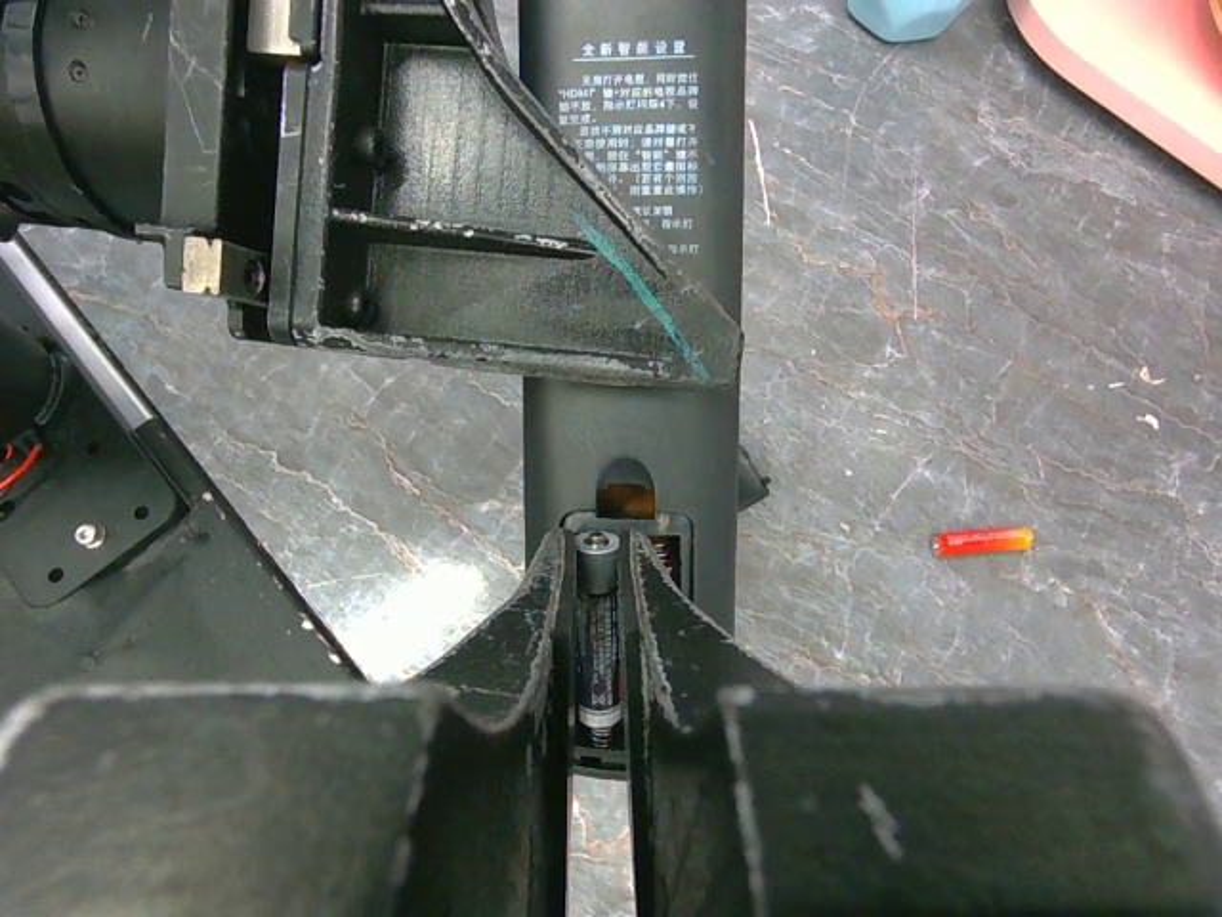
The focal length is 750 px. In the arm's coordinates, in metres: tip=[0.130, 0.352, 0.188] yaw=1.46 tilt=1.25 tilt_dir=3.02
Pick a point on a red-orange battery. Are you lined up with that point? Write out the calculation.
Red-orange battery: pixel (1016, 539)
Where the gripper would land if lowered vertically: (596, 550)
Gap right in the image ≈ 0.189 m
Gap up in the image ≈ 0.046 m
Image right, in the arm's axes = (cos(yaw), sin(yaw)) = (cos(1.46), sin(1.46)) = (0.111, 0.994)
Image up, in the arm's axes = (-sin(yaw), cos(yaw)) = (-0.994, 0.111)
Move = gap right × image right + gap up × image up = 0.189 × (0.111, 0.994) + 0.046 × (-0.994, 0.111) = (-0.025, 0.193) m
Target = tip + move = (0.130, 0.352) + (-0.025, 0.193) = (0.105, 0.545) m
Length of the move = √((-0.025)² + 0.193²) = 0.195 m
Lined up (within 0.02 m)? 0.195 ≥ 0.02, so no
